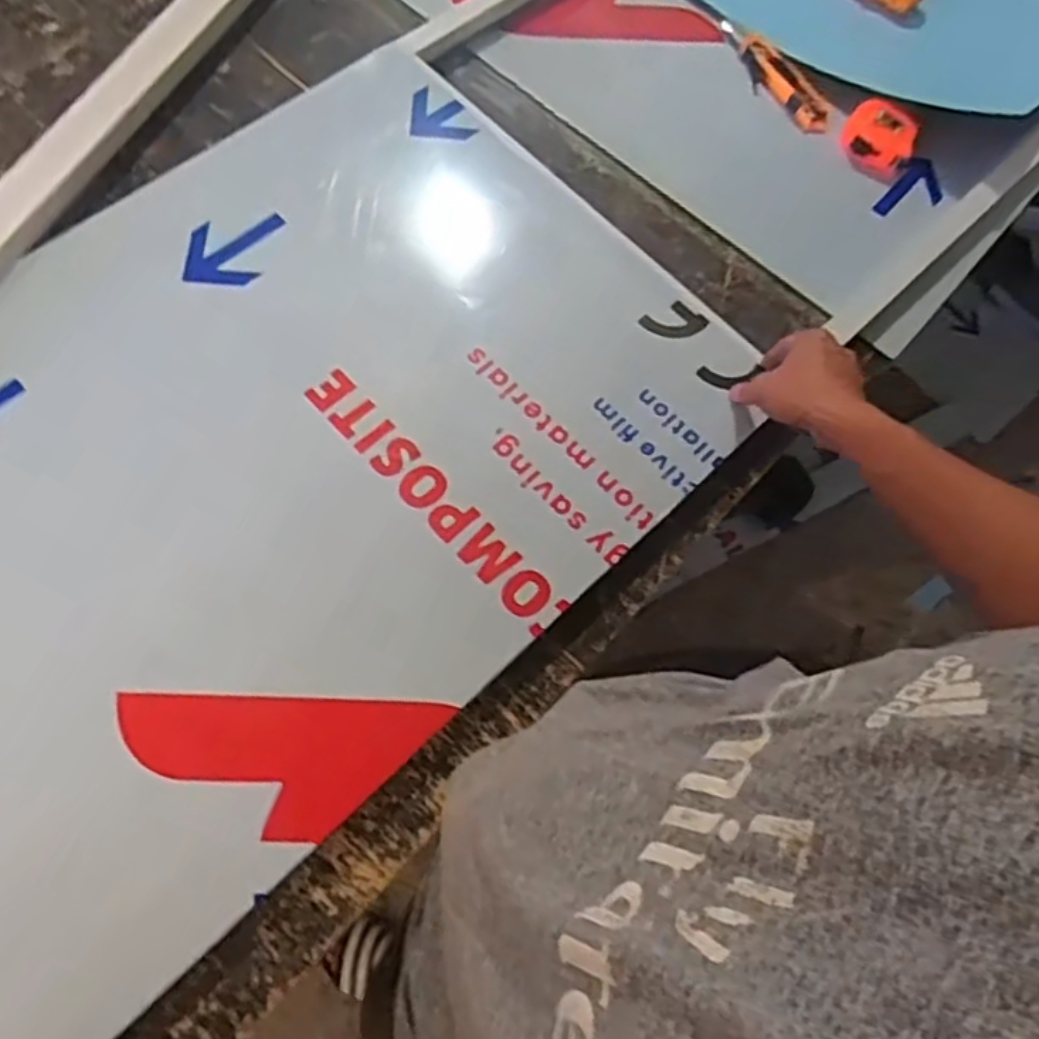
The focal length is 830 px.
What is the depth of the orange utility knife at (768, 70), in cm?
94.4
